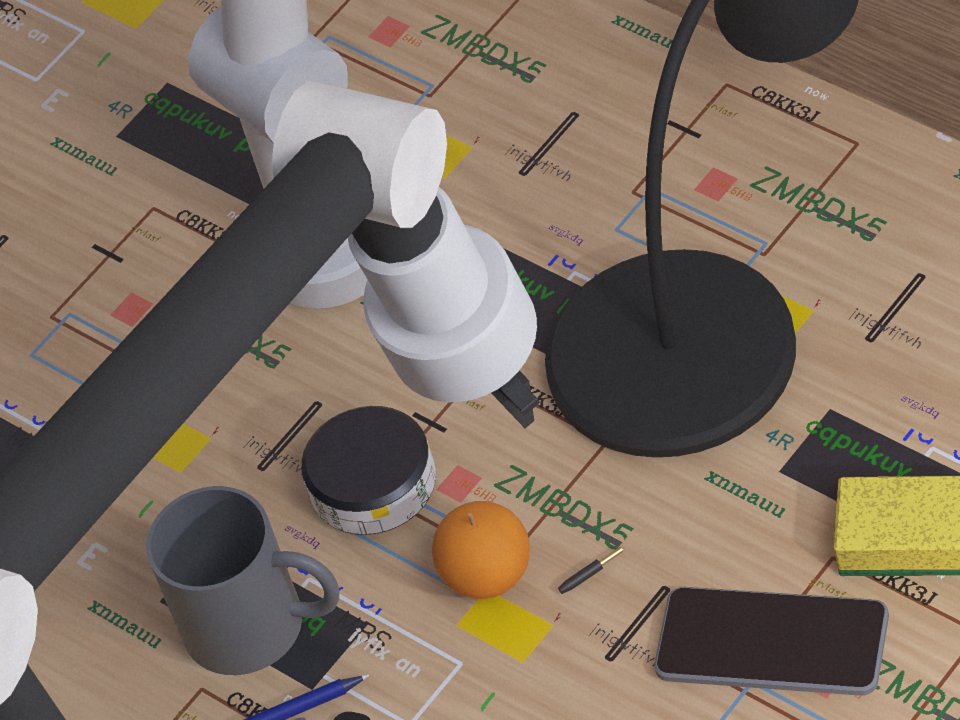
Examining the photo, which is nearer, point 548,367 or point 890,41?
point 548,367

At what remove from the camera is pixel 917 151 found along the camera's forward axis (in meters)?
2.75

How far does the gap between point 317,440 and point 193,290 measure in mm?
767

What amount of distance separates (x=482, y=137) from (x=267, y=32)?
0.960ft

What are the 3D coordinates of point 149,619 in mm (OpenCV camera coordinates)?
(-216, 169, 2624)

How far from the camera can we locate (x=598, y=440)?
2636 millimetres

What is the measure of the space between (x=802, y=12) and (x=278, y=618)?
520 mm

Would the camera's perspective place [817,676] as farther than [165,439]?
Yes

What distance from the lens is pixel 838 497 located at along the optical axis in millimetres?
2549

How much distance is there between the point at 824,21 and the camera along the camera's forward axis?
263.3 cm

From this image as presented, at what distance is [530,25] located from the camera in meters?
2.88

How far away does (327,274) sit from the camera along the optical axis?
8.958ft

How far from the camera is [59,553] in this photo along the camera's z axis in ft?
5.80

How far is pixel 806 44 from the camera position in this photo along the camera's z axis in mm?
2639

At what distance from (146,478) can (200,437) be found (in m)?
0.05

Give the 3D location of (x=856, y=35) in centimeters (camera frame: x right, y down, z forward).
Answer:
(35.1, -30.3, 375.4)

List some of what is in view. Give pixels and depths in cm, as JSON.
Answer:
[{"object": "plug", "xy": [587, 572], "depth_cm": 257.7}, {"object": "can", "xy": [368, 470], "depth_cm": 262.2}]

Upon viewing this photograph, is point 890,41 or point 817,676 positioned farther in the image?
point 890,41
